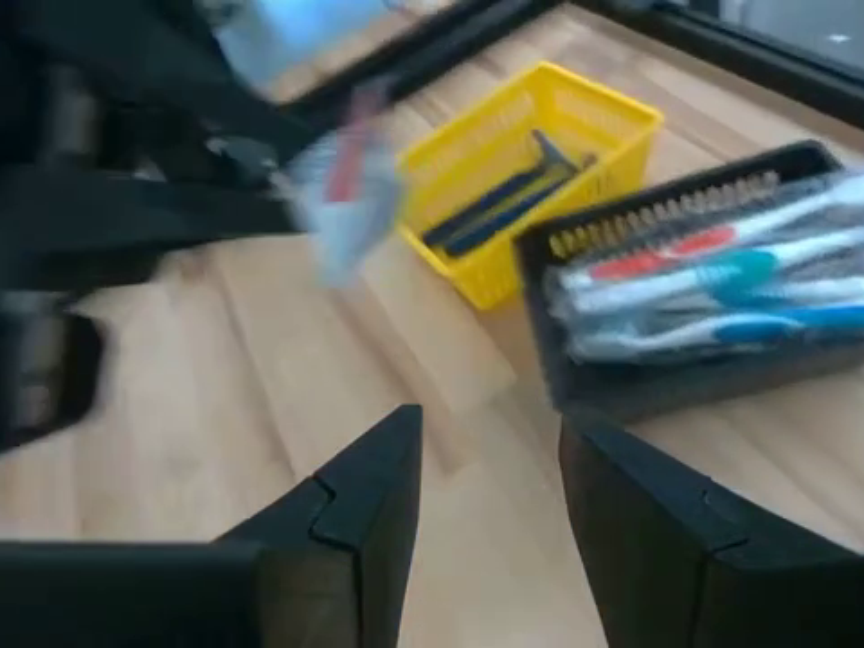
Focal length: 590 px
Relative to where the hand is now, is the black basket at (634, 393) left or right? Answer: Right, as far as I can tell.
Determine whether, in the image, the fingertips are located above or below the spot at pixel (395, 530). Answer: In the image, the fingertips are above the spot at pixel (395, 530).
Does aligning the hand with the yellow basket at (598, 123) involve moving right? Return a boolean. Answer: true
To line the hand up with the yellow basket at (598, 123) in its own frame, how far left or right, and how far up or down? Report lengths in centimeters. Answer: It's 8.4 centimeters right and 4.7 centimeters up in the gripper's frame.
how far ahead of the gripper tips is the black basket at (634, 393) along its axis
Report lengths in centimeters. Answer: 12.1 centimeters from the fingertips.
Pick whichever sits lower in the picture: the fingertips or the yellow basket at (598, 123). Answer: In the picture, the fingertips appear lower than the yellow basket at (598, 123).
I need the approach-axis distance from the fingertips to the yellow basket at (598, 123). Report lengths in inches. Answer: Estimated 11.4 inches.
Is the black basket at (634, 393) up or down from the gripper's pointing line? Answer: In gripper coordinates, the vertical direction toward the black basket at (634, 393) is down.
